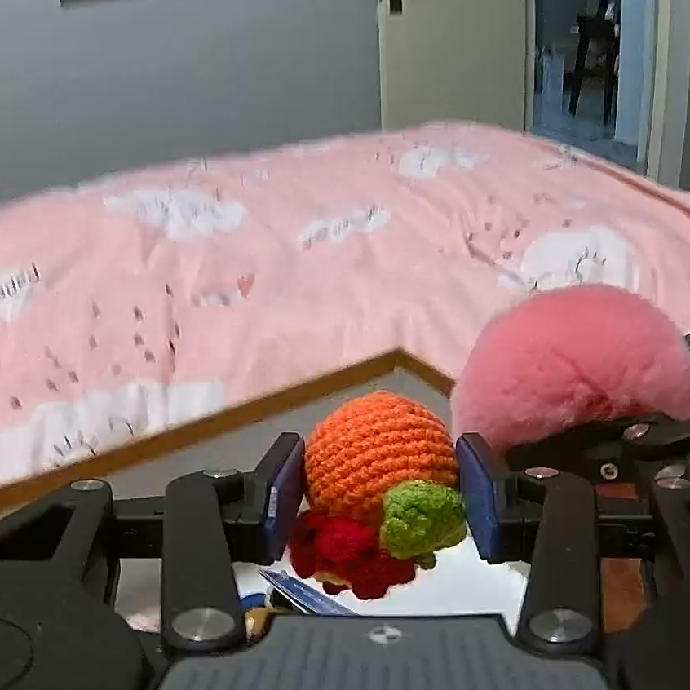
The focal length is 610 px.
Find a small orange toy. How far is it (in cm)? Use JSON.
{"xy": [382, 440], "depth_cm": 13.2}
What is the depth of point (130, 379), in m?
0.51
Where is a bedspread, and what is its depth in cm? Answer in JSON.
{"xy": [47, 329], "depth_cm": 60.0}
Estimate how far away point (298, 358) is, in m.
0.49
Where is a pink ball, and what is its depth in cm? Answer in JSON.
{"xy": [586, 351], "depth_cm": 15.8}
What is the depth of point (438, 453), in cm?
13.4
